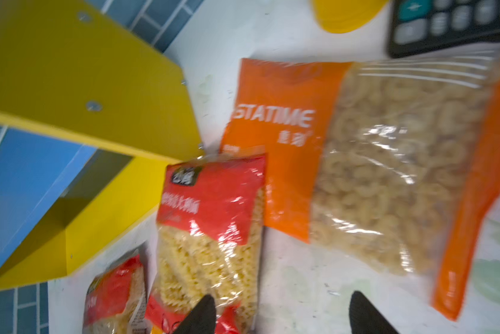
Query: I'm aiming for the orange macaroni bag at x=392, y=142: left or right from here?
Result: right
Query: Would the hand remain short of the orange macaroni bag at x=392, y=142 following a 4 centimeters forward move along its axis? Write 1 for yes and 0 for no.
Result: 1
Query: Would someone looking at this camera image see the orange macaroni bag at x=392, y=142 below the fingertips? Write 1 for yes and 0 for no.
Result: 0
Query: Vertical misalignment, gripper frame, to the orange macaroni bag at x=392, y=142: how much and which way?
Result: 4.3 centimeters up
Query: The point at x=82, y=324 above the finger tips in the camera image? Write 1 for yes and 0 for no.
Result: 0
